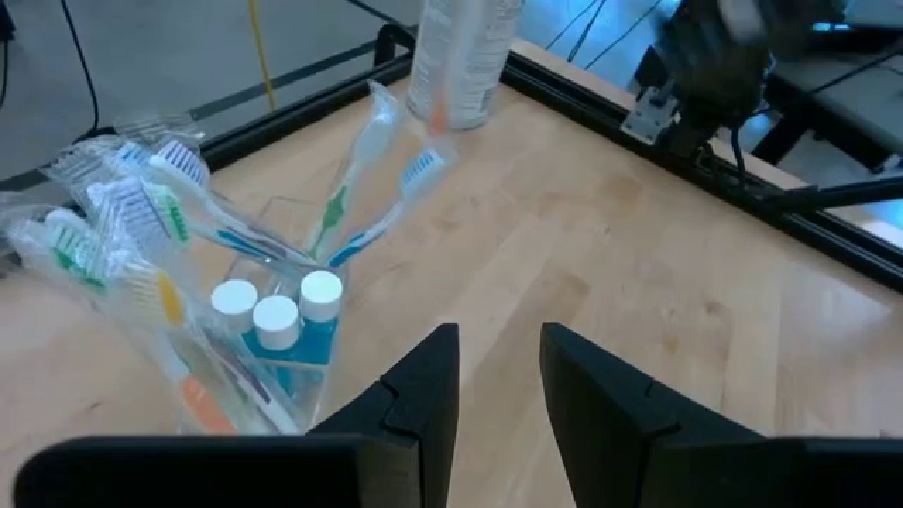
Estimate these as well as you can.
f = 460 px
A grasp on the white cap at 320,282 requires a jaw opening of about 0.8 inches.
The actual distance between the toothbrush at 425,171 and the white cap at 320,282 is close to 3.3 inches.
